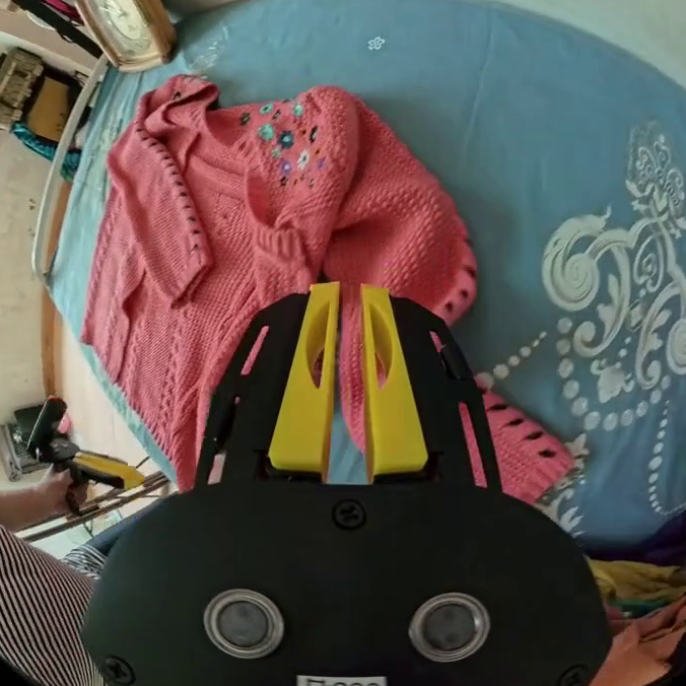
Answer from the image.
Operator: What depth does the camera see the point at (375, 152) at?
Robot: 8.4 inches
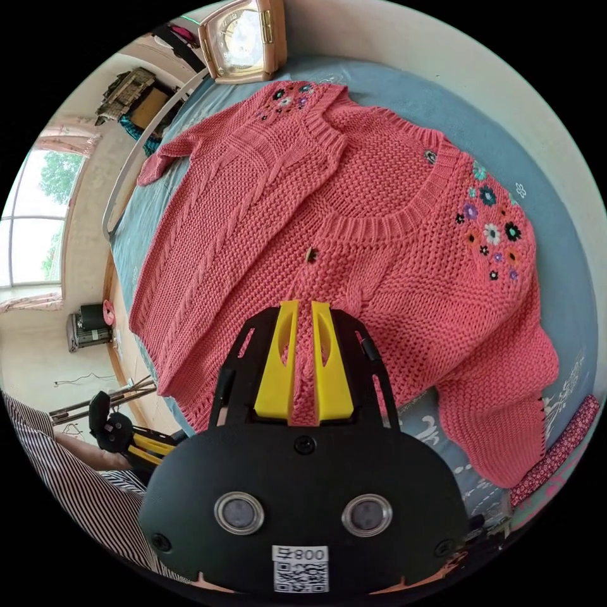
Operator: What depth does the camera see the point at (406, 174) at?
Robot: 5.3 inches
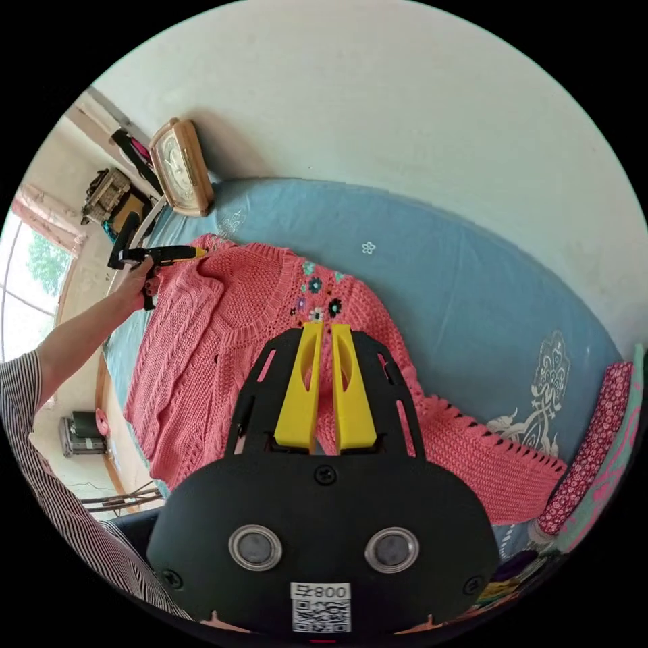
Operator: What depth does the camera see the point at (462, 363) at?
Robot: 7.6 inches
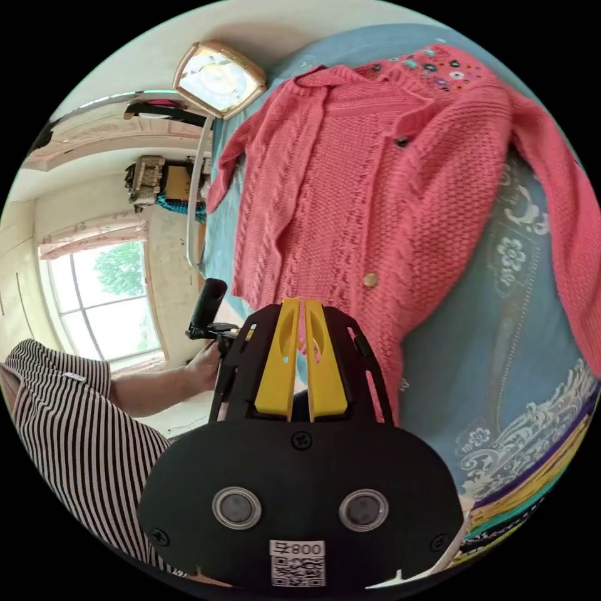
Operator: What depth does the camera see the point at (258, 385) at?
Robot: 2.6 inches
